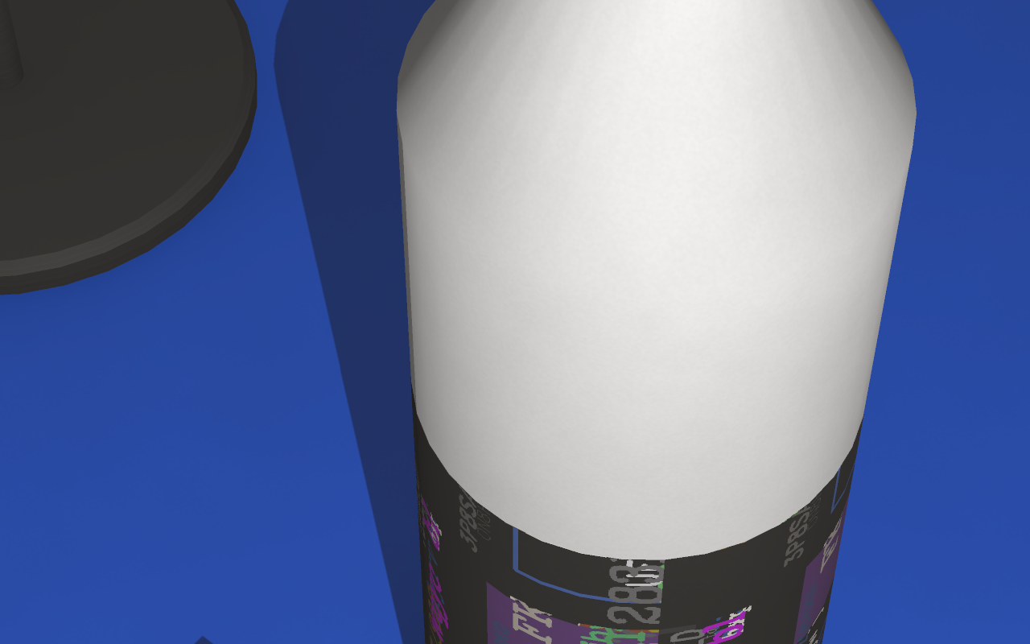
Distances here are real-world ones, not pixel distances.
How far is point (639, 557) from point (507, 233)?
0.278 feet

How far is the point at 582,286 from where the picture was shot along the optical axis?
16.25 inches

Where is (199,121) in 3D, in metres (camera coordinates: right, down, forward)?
(-0.089, -0.056, 0.728)

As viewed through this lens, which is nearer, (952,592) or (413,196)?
(413,196)

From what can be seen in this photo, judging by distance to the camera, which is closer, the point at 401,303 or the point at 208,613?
the point at 208,613

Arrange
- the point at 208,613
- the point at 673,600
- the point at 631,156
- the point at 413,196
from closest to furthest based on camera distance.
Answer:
the point at 631,156 < the point at 413,196 < the point at 673,600 < the point at 208,613

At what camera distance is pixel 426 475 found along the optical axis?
0.502 metres

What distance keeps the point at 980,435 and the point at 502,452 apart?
0.251 meters

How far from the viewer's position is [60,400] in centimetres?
68.6

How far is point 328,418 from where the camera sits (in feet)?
2.240

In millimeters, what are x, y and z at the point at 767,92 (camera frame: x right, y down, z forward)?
(39, -36, 401)

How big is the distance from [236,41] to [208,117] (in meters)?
0.030

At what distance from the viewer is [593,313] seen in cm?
41.7

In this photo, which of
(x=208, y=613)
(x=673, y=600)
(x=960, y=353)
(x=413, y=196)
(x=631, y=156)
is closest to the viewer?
(x=631, y=156)

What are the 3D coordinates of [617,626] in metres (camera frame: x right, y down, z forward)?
(0.020, 0.058, 0.492)

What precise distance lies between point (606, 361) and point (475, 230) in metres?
0.031

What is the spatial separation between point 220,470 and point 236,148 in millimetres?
104

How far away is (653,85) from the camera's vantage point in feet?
1.302

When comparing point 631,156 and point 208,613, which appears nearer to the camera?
point 631,156

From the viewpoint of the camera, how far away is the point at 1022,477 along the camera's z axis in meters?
0.671

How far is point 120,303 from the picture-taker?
70.6 centimetres

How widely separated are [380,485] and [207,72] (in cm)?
14.3

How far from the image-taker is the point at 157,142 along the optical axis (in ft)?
2.372
